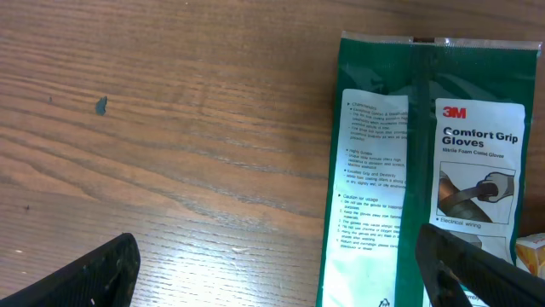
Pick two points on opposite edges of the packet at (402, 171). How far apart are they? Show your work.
Real size ~ 13.3 cm
Edge pixels: (329, 165), (523, 182)
Apparent size = sqrt((523 - 329)**2 + (182 - 165)**2) = 195 px
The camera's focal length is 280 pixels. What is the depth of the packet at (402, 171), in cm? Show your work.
Distance = focal length * real size / apparent size = 280 * 13.3 / 195 = 19.1 cm
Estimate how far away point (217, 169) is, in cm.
22.3
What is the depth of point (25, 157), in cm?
23.4
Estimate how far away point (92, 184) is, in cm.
22.8
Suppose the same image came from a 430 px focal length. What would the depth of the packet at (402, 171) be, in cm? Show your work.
Distance = focal length * real size / apparent size = 430 * 13.3 / 195 = 29.3 cm
